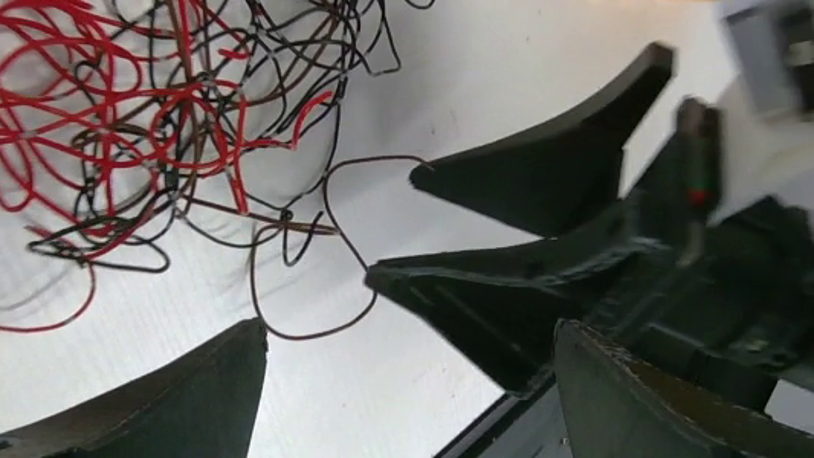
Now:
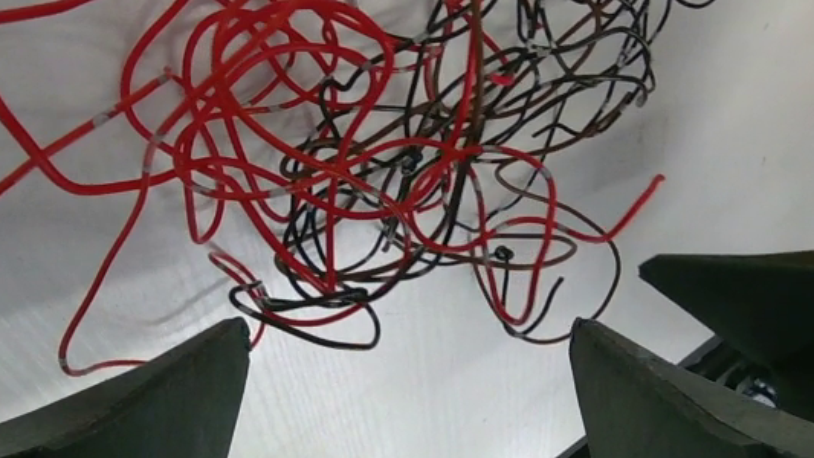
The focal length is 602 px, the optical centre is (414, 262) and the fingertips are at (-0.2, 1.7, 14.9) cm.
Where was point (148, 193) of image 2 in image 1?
out of view
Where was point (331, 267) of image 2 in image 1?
[111, 211]
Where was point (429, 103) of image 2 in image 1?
[187, 82]
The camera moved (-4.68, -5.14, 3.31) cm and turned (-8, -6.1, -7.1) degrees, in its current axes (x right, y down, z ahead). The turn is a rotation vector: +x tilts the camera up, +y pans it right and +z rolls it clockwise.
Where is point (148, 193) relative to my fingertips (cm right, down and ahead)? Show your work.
Same point in image 1: out of view, so can't triangulate
Depth ≈ 14.4 cm
Right of the camera = (x − centre x) × depth ÷ focal length = (148 − 414) × 14.4 ÷ 602 = -6.4 cm
Down from the camera = (y − centre y) × depth ÷ focal length = (193 − 262) × 14.4 ÷ 602 = -1.7 cm
Offset = (right, down, depth) − fingertips = (-6.4, -1.7, 14.4) − (-0.2, 1.7, 14.9) = (-6.2, -3.4, -0.5) cm
Between the fingers? no
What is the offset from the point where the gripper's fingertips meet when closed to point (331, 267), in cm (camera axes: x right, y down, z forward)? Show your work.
Same point in image 1: (111, 211)
Lens distortion: small
Without the rotation = (111, 211) rotated by (8, 6.1, 7.1) degrees = (194, 96)
Disparity in y = 96 − 267 = -171 px
Pixels from centre = 96 − 262 = -166 px
Depth = (focal length × move down − pixels from centre × move ahead) ÷ disparity = (602 × (-5.14) − (-166) × 3.31) ÷ (-171) = (-3094.28 − (-549.46)) ÷ (-171) = -2544.82 ÷ (-171) = 14.9 cm
Right of the camera = (x − centre x) × depth ÷ focal length = (331 − 414) × 14.9 ÷ 602 = -2.1 cm
Down from the camera = (y − centre y) × depth ÷ focal length = (267 − 262) × 14.9 ÷ 602 = 0.1 cm
Offset = (right, down, depth) − fingertips = (-2.1, 0.1, 14.9) − (-0.2, 1.7, 14.9) = (-1.9, -1.6, 0.0) cm
Between the fingers? maybe
